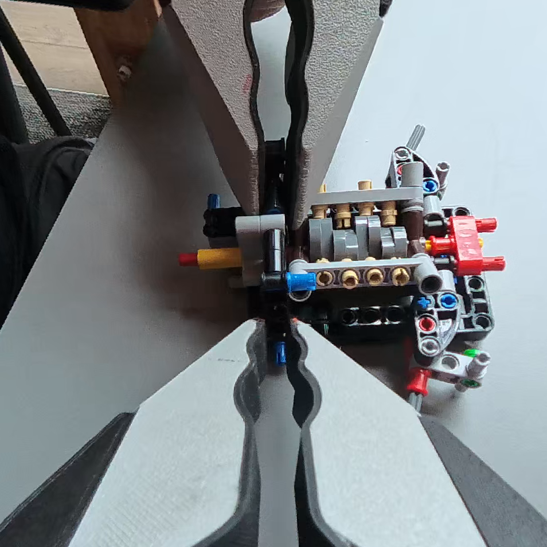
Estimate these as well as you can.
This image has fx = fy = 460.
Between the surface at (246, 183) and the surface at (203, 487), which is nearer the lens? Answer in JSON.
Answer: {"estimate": "surface at (203, 487)"}
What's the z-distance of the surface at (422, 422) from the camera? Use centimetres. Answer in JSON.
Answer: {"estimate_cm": 8.9}
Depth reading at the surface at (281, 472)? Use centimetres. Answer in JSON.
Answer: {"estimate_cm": 14.6}
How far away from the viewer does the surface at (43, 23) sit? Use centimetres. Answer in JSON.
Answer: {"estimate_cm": 151.8}
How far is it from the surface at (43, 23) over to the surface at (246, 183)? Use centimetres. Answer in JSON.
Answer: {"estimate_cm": 164.1}
